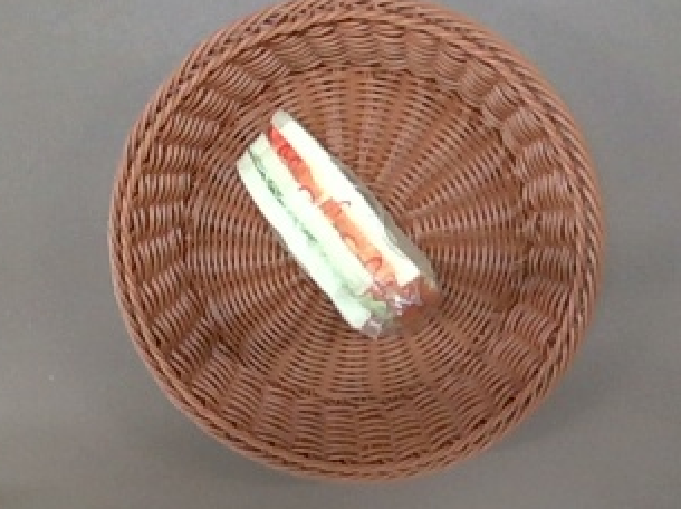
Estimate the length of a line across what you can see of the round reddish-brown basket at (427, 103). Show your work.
Physical span ≈ 28.8 cm
Edges: (112, 235), (601, 235)
Span in pixels = 601 - 112 = 489 px
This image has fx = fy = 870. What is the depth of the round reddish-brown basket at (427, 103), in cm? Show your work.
Depth = focal length × physical span / span in pixels = 870 × 28.8 / 489 = 51.2 cm
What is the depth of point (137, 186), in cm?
51.0
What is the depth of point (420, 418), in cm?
56.8
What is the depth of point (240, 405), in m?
0.56
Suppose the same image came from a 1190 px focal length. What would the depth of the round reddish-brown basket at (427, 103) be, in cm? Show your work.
Depth = focal length × physical span / span in pixels = 1190 × 28.8 / 489 = 70.1 cm
